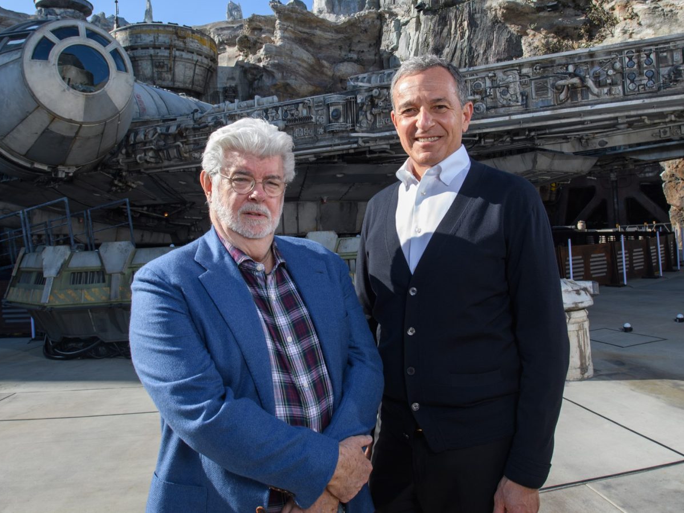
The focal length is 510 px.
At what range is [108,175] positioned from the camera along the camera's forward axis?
45.7 ft

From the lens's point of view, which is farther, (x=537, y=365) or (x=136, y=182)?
(x=136, y=182)

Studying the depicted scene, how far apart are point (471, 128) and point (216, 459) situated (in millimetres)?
10629

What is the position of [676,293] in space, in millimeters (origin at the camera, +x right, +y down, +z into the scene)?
(7368, 808, 10845)

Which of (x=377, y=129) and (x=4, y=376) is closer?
(x=4, y=376)

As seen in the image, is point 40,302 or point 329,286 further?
point 40,302

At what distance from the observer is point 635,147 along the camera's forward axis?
47.1 ft

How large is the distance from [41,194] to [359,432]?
15.1m

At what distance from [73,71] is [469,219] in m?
11.9

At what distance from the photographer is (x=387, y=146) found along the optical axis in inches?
456

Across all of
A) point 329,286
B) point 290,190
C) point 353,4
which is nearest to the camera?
point 329,286

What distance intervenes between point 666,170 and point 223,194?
109 feet

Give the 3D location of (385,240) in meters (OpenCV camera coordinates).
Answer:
(0.18, -0.07, 2.11)

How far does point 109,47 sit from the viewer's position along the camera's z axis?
11.7m

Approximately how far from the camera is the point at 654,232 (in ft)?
56.3

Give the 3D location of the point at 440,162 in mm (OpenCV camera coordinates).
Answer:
(397, -375, 2025)

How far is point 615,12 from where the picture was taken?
21059mm

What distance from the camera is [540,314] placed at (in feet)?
5.80

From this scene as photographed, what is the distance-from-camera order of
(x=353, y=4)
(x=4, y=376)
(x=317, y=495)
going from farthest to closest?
(x=353, y=4), (x=4, y=376), (x=317, y=495)

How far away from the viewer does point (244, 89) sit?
39584 mm

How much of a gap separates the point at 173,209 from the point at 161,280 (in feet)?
49.4

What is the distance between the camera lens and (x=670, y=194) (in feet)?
92.2

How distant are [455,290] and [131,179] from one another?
1385 centimetres
